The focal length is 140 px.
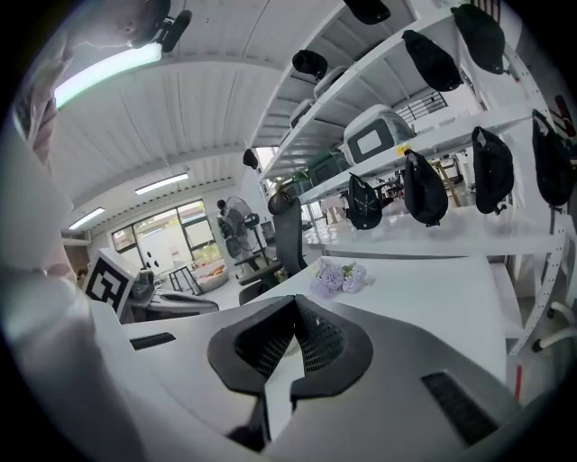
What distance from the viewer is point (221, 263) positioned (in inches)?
142.81

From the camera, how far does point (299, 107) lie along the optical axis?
0.80m

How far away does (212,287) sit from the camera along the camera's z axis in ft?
9.00

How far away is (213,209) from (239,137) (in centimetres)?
241.7

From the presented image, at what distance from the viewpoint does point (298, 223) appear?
842mm

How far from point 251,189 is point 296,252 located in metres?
4.13

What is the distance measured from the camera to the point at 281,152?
0.97 m

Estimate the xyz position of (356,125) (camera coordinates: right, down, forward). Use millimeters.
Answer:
(307, -512, 537)

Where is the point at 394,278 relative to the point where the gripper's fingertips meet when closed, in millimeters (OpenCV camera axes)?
(284, 79, 209)

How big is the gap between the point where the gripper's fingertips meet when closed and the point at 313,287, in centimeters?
26.0

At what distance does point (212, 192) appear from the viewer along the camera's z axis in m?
3.91

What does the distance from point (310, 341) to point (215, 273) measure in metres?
3.63

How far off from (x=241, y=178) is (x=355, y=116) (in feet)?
14.21

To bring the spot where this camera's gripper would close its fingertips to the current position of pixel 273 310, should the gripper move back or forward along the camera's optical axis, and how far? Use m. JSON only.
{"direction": "back", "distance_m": 0.024}

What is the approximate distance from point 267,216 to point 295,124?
3686 millimetres

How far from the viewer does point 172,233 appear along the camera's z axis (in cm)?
339.2

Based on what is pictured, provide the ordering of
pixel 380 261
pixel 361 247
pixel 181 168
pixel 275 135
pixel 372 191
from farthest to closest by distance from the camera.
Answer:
pixel 181 168 → pixel 275 135 → pixel 361 247 → pixel 372 191 → pixel 380 261

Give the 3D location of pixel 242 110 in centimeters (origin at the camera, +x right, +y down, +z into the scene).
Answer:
(-85.4, -201.9, 178.0)

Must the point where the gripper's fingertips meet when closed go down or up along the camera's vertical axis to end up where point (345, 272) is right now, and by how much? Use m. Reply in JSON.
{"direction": "down", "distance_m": 0.064}

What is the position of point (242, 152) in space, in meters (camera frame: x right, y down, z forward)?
(-1.166, -1.750, 2.732)

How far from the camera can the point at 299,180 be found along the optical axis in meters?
1.11

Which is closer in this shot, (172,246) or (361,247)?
(361,247)

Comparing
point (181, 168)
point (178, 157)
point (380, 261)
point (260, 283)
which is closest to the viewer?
point (380, 261)

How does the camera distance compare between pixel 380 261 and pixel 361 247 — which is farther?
pixel 361 247

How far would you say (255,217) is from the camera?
1787mm

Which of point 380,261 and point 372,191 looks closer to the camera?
point 380,261

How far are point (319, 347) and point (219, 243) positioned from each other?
4.54 m
